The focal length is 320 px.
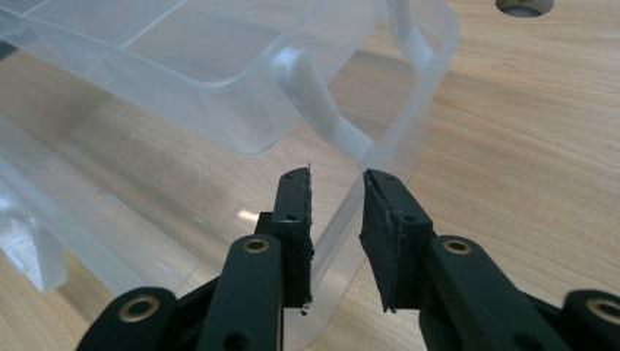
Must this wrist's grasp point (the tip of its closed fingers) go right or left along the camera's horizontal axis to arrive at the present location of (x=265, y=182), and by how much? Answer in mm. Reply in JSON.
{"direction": "left", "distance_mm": 42}

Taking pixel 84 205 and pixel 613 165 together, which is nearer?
pixel 613 165

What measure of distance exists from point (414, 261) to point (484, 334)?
2.8cm

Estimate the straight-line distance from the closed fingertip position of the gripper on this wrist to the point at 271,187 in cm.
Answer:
12.8

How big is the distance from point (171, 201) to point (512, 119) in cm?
26.5

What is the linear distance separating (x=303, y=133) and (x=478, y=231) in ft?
0.473

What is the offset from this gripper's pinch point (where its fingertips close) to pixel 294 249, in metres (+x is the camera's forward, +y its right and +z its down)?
(-0.036, -0.012, 0.011)

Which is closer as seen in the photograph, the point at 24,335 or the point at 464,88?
the point at 24,335

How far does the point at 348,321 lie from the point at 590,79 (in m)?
0.258

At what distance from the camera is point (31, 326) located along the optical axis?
0.675 feet

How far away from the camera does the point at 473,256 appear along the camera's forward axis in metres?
0.067

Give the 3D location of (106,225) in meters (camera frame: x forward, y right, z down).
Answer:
(0.241, -0.155, 0.039)

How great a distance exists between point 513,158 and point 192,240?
230mm

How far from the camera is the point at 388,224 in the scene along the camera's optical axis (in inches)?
3.18

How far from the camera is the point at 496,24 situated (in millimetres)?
298

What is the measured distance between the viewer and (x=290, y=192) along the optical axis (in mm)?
90

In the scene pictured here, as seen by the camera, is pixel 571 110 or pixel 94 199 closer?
pixel 571 110

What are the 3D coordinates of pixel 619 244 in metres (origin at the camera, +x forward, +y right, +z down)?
(0.177, 0.173, 0.039)

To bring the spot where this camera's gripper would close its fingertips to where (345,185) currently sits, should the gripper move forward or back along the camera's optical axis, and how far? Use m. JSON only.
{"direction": "forward", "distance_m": 0.114}

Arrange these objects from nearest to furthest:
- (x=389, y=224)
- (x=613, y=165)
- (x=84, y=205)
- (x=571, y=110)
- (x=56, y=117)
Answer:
(x=389, y=224) < (x=613, y=165) < (x=571, y=110) < (x=84, y=205) < (x=56, y=117)

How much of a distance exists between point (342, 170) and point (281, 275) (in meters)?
0.176

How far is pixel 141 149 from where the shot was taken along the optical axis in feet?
0.920

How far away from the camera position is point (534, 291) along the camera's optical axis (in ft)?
0.561

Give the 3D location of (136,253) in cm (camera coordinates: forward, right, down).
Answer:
(22.3, -12.2, 5.6)

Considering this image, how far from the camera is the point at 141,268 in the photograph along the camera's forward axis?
0.216m

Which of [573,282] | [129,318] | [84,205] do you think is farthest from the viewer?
[84,205]

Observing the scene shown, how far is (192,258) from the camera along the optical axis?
214 mm
